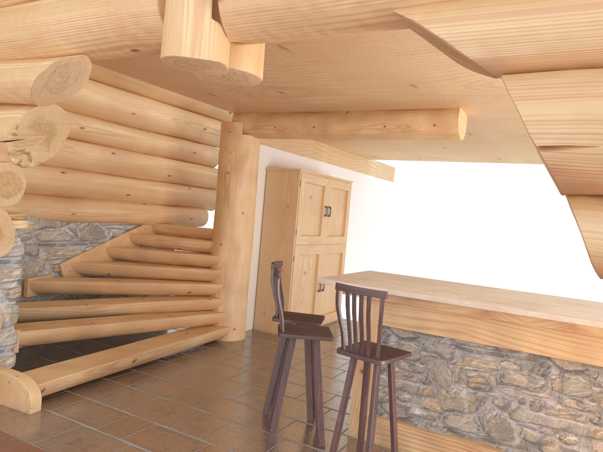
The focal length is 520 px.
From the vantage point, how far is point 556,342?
354 centimetres

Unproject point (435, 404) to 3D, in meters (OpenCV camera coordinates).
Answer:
(1.02, 1.37, 3.99)

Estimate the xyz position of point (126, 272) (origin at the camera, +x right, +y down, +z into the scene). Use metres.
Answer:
(-2.22, 0.59, 6.64)

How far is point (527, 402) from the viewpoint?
3.70m

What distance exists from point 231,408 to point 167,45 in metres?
3.13

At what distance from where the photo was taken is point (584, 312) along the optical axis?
3657mm

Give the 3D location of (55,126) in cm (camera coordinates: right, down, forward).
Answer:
(-199, -80, 421)

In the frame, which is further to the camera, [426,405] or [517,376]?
[426,405]

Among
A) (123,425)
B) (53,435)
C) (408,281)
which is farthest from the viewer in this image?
(408,281)

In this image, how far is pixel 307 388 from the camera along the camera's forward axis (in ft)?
14.8

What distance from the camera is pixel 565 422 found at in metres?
3.55

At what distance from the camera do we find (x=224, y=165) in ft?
22.8

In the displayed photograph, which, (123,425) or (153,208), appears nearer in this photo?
(123,425)

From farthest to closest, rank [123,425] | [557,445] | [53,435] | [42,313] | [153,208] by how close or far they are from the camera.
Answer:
[153,208], [42,313], [123,425], [53,435], [557,445]

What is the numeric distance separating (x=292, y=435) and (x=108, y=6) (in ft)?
11.1

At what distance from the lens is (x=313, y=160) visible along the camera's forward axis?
29.4ft

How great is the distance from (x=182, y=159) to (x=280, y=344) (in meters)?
4.30

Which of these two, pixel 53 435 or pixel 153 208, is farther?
pixel 153 208

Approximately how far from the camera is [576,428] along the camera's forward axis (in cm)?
351

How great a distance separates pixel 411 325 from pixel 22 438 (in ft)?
9.72

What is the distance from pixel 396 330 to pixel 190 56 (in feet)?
8.36

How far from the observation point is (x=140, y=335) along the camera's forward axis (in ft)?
22.5

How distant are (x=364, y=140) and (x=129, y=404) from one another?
551cm
